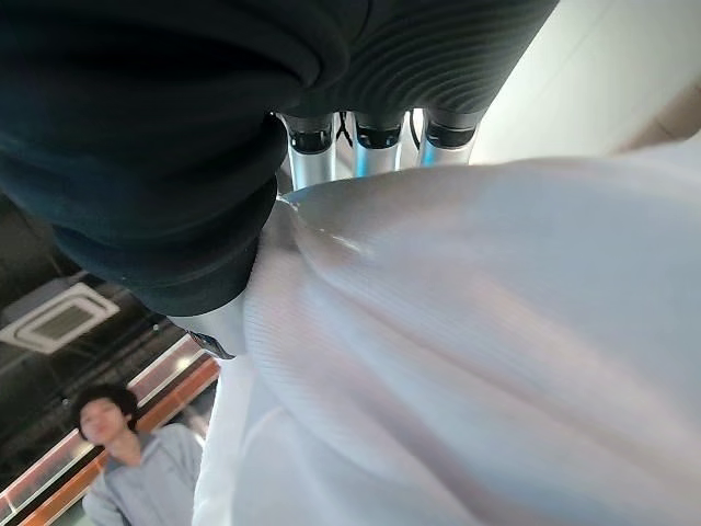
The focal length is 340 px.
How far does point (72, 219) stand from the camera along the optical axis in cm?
5.0

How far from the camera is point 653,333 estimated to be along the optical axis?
8.5 centimetres

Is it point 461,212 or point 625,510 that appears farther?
point 461,212

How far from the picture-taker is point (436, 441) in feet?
0.246

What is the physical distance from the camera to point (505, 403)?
0.076 meters

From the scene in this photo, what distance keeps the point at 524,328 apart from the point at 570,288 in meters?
0.018

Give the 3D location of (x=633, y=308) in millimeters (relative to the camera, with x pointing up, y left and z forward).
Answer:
(-8, -76, 88)

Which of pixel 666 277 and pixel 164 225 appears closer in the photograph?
pixel 164 225

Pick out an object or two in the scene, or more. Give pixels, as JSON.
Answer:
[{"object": "person", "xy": [115, 466]}]

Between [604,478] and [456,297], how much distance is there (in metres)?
0.047

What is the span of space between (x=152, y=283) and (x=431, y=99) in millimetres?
76

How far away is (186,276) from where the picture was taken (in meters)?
0.063

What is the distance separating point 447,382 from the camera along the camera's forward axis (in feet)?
0.254

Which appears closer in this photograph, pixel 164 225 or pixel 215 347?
pixel 164 225

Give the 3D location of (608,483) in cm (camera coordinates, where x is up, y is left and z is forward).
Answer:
(-4.3, -5.7, 7.2)

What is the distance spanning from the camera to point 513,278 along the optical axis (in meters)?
0.089

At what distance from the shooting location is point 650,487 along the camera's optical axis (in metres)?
0.072
